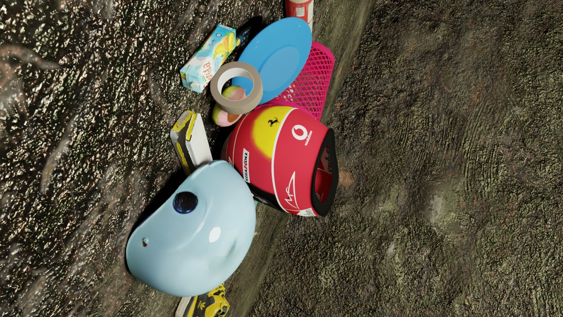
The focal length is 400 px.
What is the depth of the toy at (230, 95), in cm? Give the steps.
Edges: (241, 87), (219, 126)
True span ≈ 9.1 cm
Apparent span = √((241 - 219)² + (126 - 87)²) = 45 px
Distance = focal length × true span / apparent span = 400 × 9.1 / 45 = 80.9 cm
